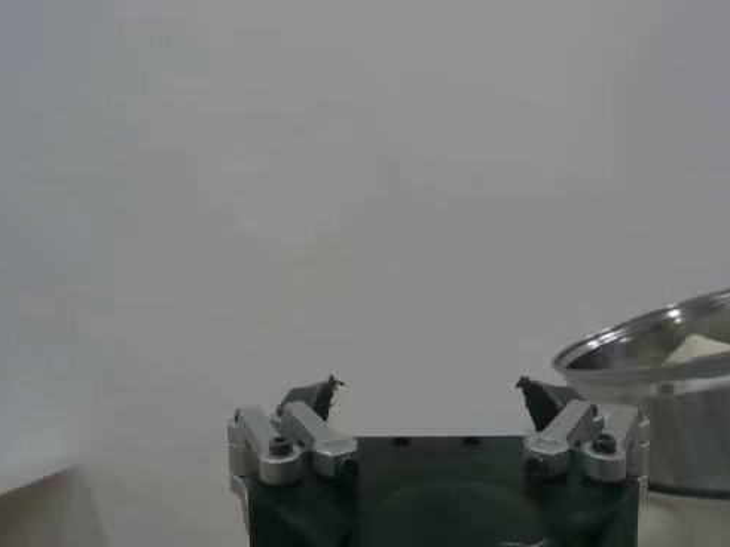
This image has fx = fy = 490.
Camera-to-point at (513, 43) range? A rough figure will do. 576 mm
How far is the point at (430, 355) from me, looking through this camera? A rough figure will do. 594 mm
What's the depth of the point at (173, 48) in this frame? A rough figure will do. 639 mm
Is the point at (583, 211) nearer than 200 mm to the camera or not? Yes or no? no
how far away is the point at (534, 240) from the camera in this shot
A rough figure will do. 574 mm
